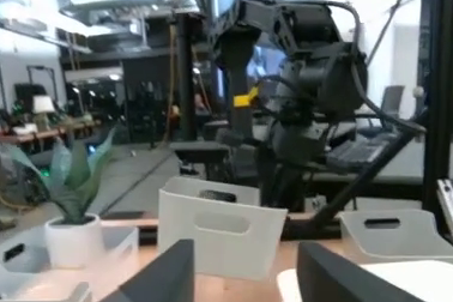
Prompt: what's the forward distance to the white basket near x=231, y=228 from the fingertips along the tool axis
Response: 11.9 inches from the fingertips.

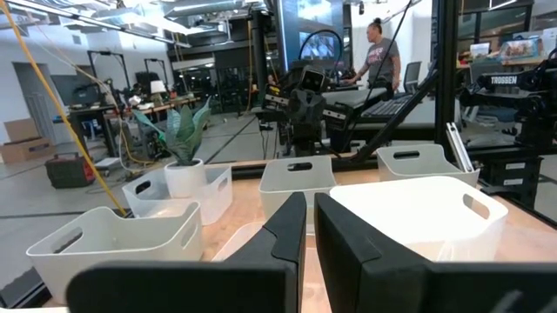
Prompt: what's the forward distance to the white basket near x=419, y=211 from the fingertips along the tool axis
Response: 11.9 inches from the fingertips.

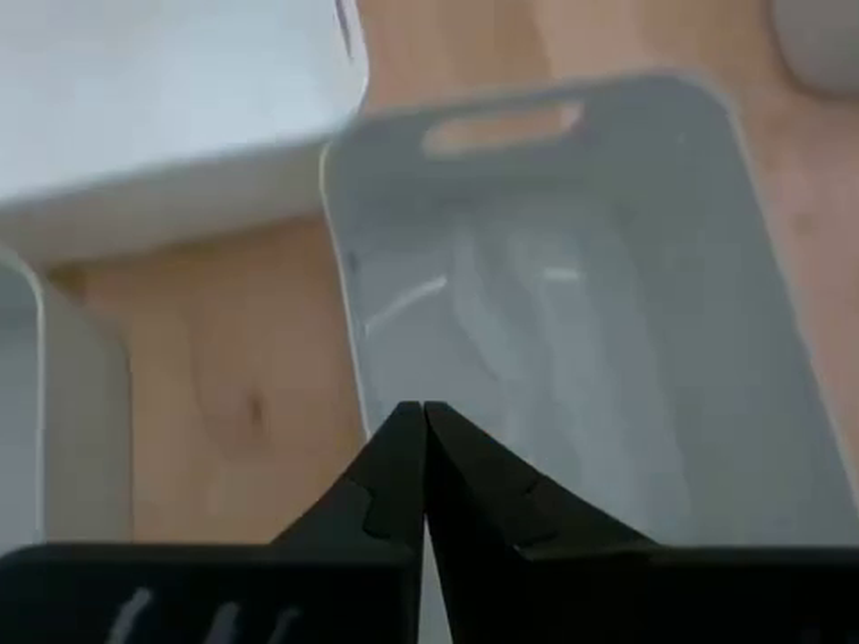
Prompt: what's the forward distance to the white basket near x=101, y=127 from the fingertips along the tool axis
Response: 7.6 inches from the fingertips.

